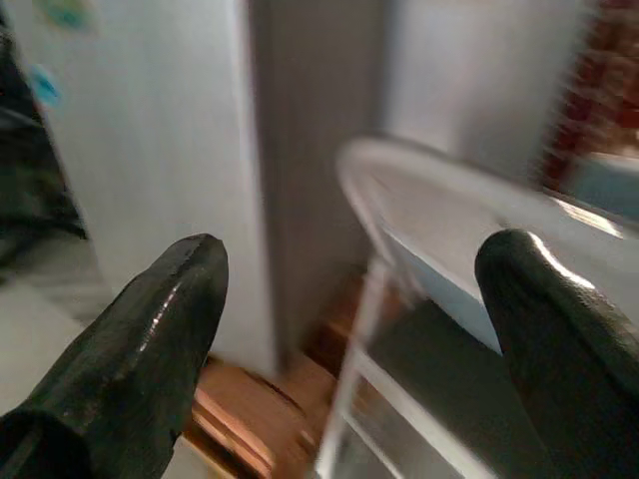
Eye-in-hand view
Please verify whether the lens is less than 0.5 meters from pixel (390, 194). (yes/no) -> Yes.
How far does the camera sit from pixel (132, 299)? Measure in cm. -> 6.8 centimeters.
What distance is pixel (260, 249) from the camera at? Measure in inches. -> 21.9 inches.
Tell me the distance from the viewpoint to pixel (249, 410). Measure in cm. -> 70.6 centimeters.
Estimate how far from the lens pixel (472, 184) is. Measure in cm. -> 29.1 centimeters.
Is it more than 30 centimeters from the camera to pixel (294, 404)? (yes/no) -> Yes.
